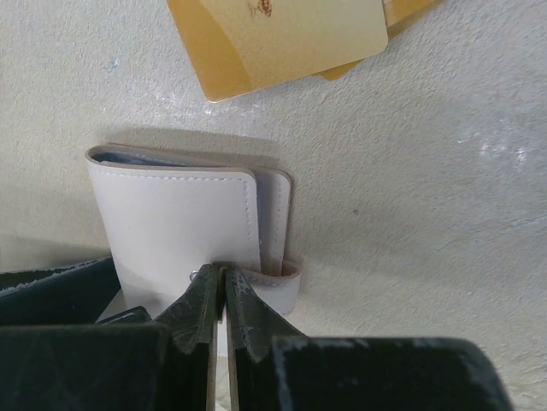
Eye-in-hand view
<question>does the tool need to go right to center on the card holder @ column 195, row 211
Return JSON.</question>
<answer>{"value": false}</answer>
